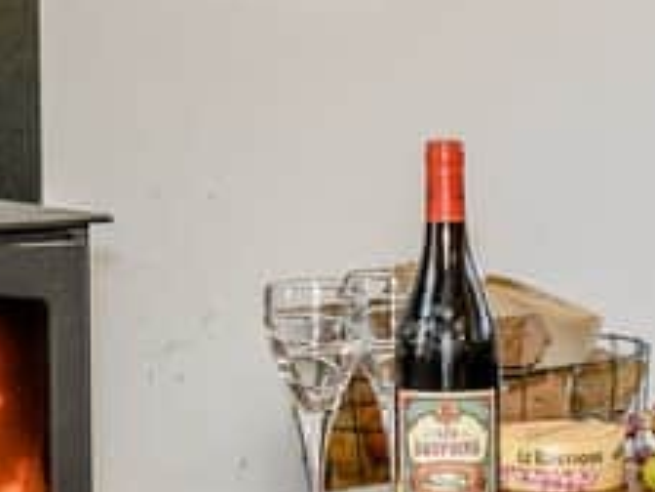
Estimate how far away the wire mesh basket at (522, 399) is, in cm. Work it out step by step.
Opposite edges: (331, 434), (645, 387)
Actual size ≈ 38.6 cm
Size in pixels = √((645 − 331)² + (434 − 387)²) = 317 px
Focal length ≈ 2620 px
Depth = focal length × actual size ÷ size in pixels = 2620 × 38.6 ÷ 317 = 319.0 cm
